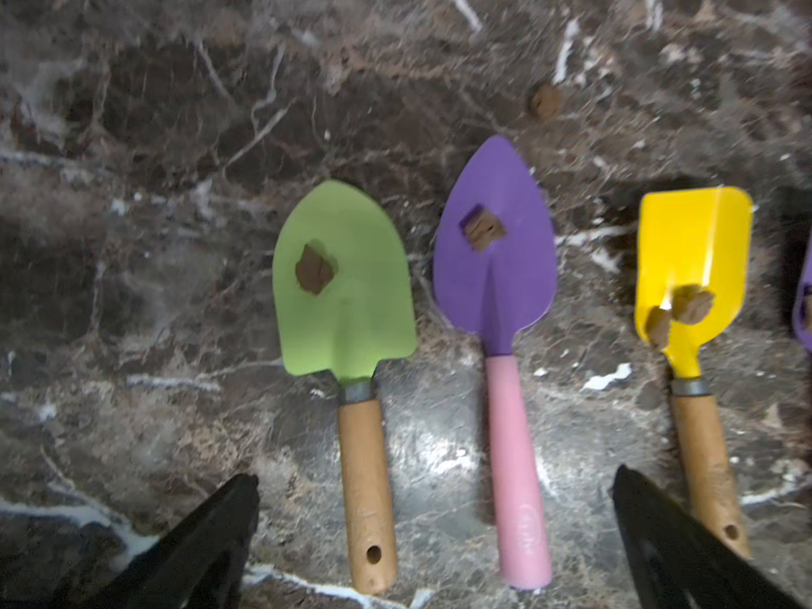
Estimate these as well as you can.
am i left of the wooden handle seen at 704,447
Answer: Yes
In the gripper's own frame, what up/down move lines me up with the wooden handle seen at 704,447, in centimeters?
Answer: It's 7.7 centimeters down in the gripper's frame.
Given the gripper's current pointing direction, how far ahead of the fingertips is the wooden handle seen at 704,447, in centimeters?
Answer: The wooden handle seen at 704,447: 7.6 centimeters.
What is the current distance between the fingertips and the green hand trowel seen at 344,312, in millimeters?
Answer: roughly 118 millimeters
